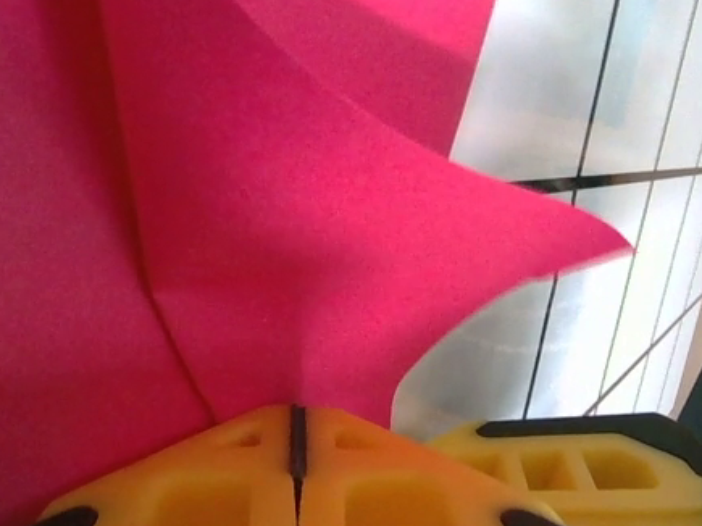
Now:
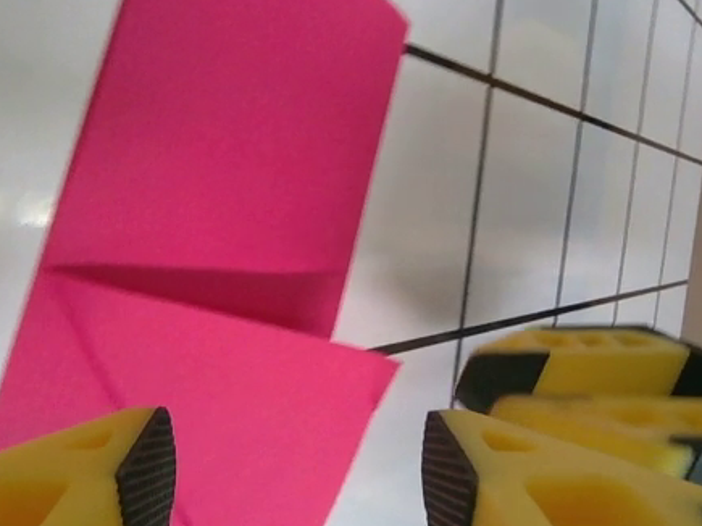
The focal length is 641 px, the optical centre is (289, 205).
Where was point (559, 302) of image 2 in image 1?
[657, 163]
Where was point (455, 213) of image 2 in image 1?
[598, 1]
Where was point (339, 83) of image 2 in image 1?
out of view
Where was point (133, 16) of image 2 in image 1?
out of view
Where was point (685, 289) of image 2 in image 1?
out of view
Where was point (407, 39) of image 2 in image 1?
out of view
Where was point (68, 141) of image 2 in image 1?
out of view
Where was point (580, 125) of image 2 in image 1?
out of view
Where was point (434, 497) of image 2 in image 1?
on the gripper
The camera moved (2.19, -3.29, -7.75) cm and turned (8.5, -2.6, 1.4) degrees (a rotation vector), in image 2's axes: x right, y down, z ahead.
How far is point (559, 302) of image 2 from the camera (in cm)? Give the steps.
Same point in image 1: (657, 163)
Lens distortion: small
Corrected for the turn = (657, 163) rotated by (-8.5, 2.6, -1.4) degrees = (697, 249)
Disparity in x = 697 - 559 = 138 px
Pixels from centre = 697 - 289 = 408 px
Depth = (focal length * move right - pixels from centre * move ahead) / disparity = (641 * 2.19 - 408 * (-7.75)) / 138 = (1403.79 - (-3162)) / 138 = 4565.79 / 138 = 33.1 cm
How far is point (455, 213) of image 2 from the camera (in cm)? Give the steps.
Same point in image 1: (598, 1)
Lens distortion: small
Corrected for the turn = (598, 1) rotated by (-8.5, 2.6, -1.4) degrees = (619, 91)
Disparity in x = 619 - 455 = 164 px
Pixels from centre = 619 - 289 = 330 px
Depth = (focal length * move right - pixels from centre * move ahead) / disparity = (641 * 2.19 - 330 * (-7.75)) / 164 = (1403.79 - (-2557.5)) / 164 = 3961.29 / 164 = 24.2 cm
